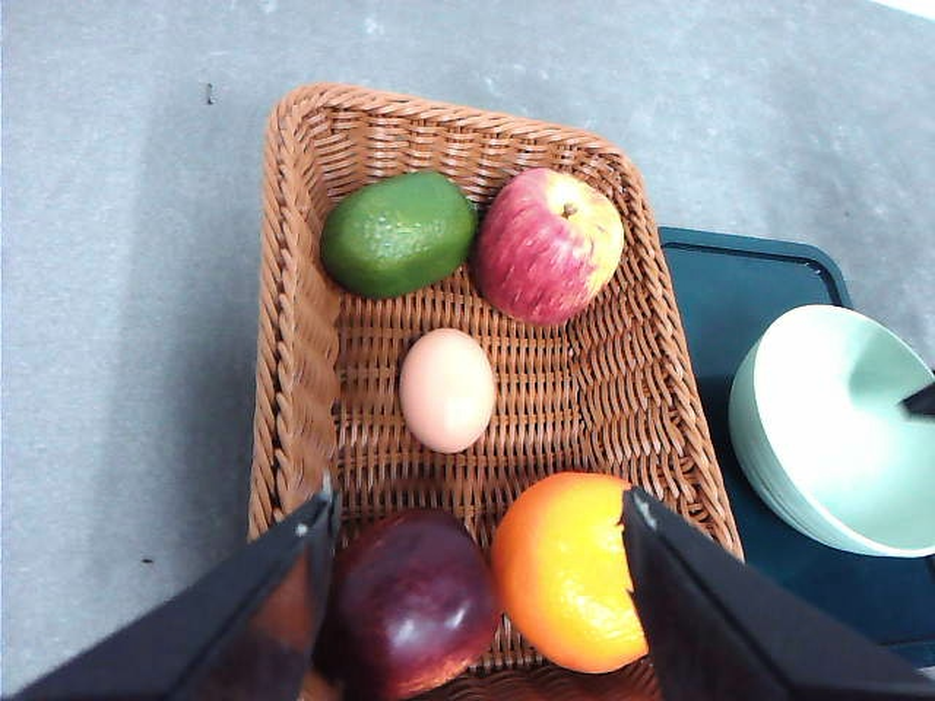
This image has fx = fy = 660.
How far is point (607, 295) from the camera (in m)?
0.360
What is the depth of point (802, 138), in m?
0.552
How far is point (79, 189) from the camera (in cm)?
32.7
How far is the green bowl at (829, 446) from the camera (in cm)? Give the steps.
True size ≈ 13.5 cm
Edge pixels: (832, 307), (832, 545)
Apparent size = 545 - 307 = 238 px
Distance = focal length × true size / apparent size = 660 × 13.5 / 238 = 37.4 cm
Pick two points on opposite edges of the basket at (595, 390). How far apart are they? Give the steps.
True size ≈ 19.8 cm
Edge pixels: (261, 310), (681, 327)
Apparent size = √((681 - 261)² + (327 - 310)²) = 420 px
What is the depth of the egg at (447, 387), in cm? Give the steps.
True size ≈ 5.8 cm
Edge pixels: (447, 329), (447, 453)
Apparent size = 453 - 329 = 124 px
Distance = focal length × true size / apparent size = 660 × 5.8 / 124 = 30.9 cm
